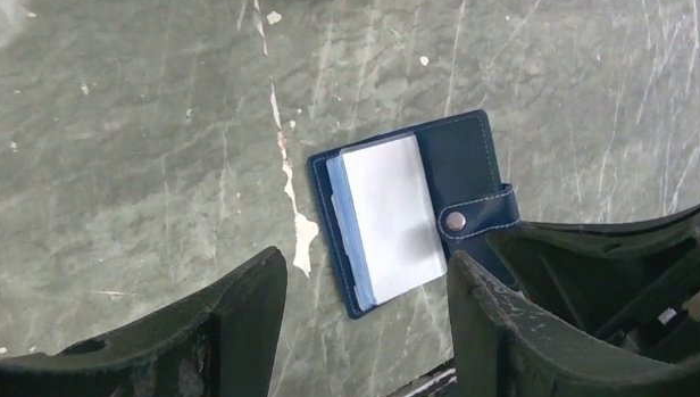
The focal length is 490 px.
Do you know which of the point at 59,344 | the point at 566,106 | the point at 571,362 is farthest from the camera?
the point at 566,106

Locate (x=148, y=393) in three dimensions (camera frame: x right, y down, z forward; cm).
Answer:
(-2.6, 2.5, 6.6)

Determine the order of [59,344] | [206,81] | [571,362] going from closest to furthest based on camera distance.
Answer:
[571,362]
[59,344]
[206,81]

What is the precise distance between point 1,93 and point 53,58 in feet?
0.085

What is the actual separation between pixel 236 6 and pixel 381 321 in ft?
0.707

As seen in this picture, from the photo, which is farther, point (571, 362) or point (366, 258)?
point (366, 258)

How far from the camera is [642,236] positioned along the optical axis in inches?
7.79

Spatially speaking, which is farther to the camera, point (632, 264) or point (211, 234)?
point (211, 234)

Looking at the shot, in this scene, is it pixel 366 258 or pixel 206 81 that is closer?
pixel 206 81

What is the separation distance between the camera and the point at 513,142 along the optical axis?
0.396 m

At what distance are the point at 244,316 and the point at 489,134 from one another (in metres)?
0.191

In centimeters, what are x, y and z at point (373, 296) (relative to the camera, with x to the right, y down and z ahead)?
(1.6, 6.5, 32.5)

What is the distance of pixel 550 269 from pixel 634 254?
52 mm

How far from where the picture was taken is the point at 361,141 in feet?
1.034

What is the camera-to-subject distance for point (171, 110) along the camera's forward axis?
0.839 ft

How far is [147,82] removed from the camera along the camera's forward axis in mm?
249

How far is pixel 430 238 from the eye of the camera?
1.100 feet

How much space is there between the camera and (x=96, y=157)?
0.785 feet

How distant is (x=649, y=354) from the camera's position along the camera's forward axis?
0.178 m

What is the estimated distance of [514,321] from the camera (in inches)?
3.41

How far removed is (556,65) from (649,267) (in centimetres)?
28.3

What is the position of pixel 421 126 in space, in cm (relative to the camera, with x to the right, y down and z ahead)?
(4.7, -4.7, 31.8)

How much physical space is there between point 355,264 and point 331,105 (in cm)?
10.1
